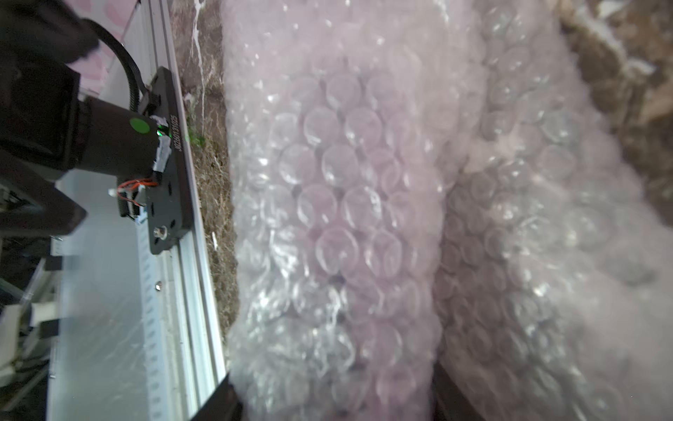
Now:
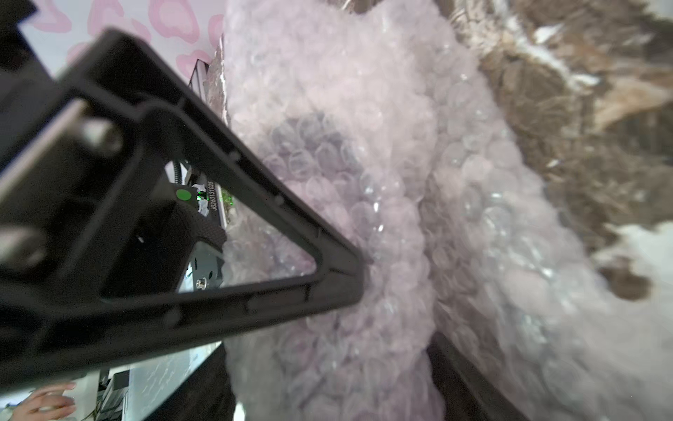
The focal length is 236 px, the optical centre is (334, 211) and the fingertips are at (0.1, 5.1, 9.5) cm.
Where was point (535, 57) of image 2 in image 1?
[593, 32]
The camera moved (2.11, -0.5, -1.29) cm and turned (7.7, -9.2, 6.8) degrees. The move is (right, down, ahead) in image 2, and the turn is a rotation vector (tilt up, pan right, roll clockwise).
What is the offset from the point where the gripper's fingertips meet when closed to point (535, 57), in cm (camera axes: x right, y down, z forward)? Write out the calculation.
In image 1: (593, 32)
Lens distortion: small
With the camera's turn undone = (593, 32) rotated by (-7.7, 9.2, -6.8) degrees = (632, 15)
Parallax in x = 632 - 535 = 97 px
Pixels from centre = 632 - 334 = 298 px
Depth = (focal length × move right - pixels from centre × move ahead) / parallax = (236 × 2.11 - 298 × (-1.29)) / 97 = (497.96 - (-384.42)) / 97 = 882.38 / 97 = 9.1 cm
Right of the camera ≈ 7.8 cm
Down from the camera ≈ -5.6 cm
From the fingertips = (right, down, depth) - fingertips = (7.8, -5.6, 9.1) - (0.1, 5.1, 9.5) = (7.7, -10.7, -0.4) cm
Is that point where the fingertips would close? no
